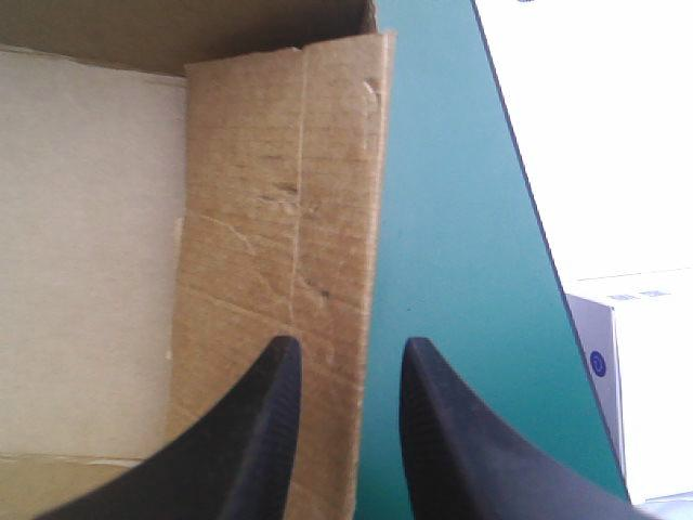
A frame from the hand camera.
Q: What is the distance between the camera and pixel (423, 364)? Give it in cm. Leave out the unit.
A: 10.3
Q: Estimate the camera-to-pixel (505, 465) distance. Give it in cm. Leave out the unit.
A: 7.2
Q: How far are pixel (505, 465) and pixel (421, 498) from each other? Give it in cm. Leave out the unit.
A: 3.2
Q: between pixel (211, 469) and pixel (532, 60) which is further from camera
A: pixel (532, 60)
